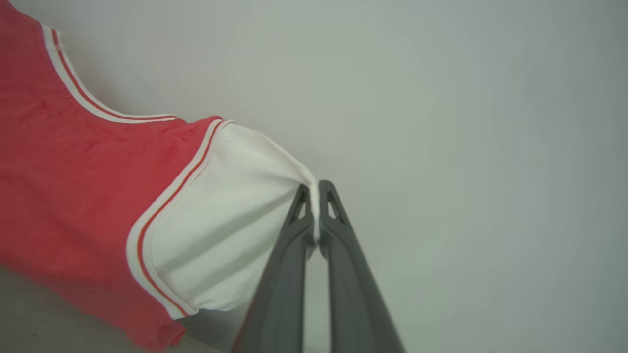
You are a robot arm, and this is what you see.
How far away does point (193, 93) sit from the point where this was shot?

I'd estimate 253 mm.

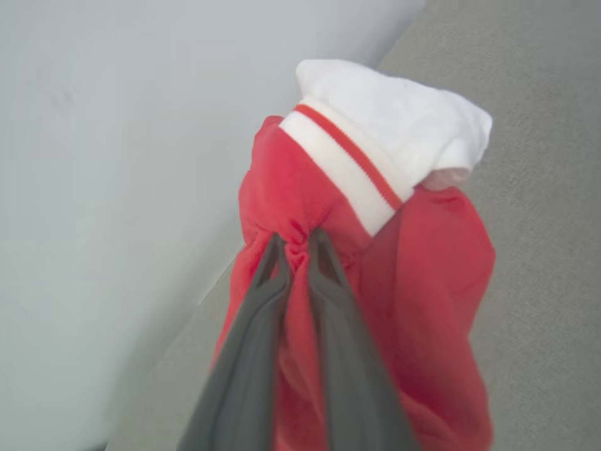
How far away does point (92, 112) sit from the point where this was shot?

I'd estimate 345 mm.

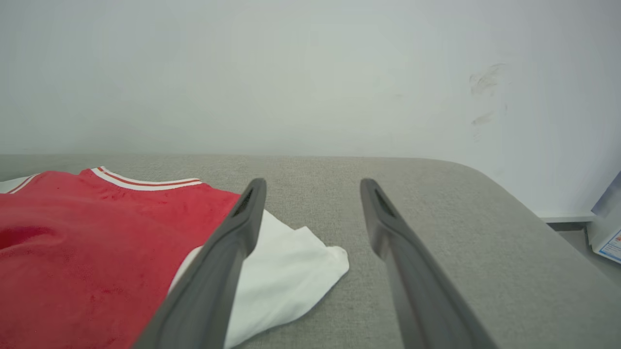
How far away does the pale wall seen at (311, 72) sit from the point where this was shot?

I'd estimate 483 mm.

